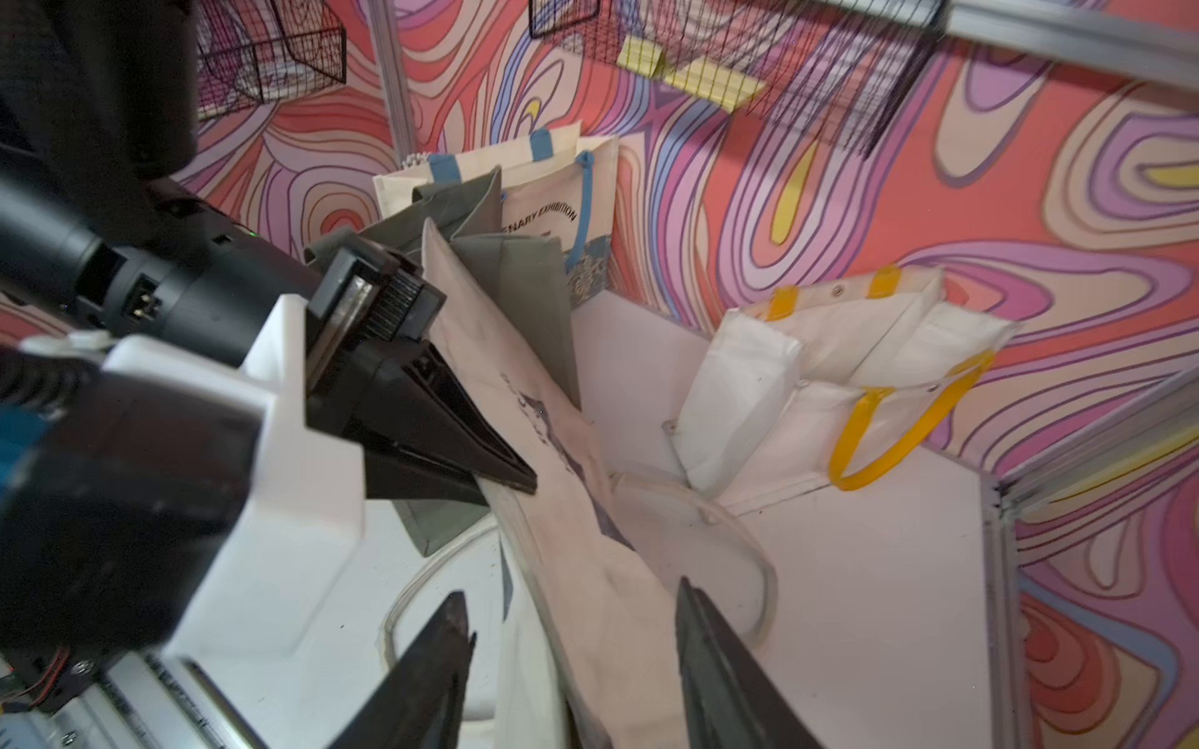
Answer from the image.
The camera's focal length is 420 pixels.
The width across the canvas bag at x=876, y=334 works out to 0.238 m.
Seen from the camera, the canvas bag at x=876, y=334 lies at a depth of 0.569 m.
